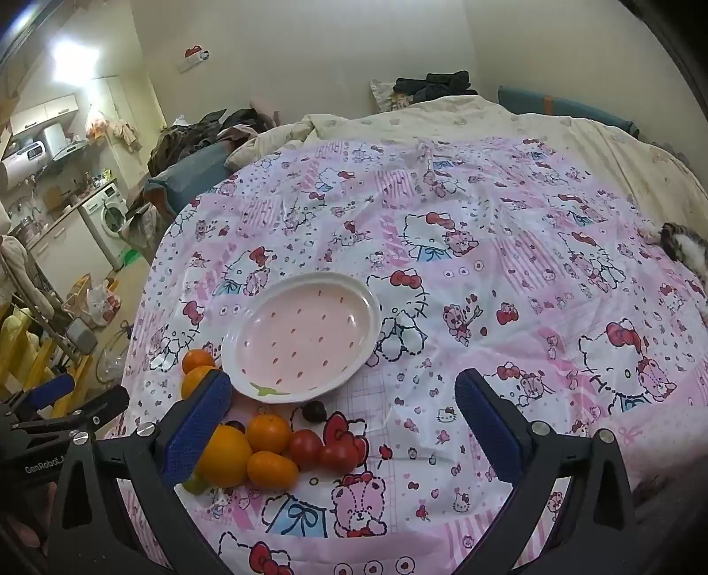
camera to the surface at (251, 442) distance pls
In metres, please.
0.218 metres
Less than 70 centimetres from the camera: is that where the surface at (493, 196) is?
yep
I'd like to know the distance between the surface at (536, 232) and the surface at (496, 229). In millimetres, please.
73 millimetres
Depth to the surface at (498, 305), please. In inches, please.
11.6 inches
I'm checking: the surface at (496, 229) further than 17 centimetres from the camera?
yep
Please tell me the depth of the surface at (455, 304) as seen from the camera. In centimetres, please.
30.8 centimetres
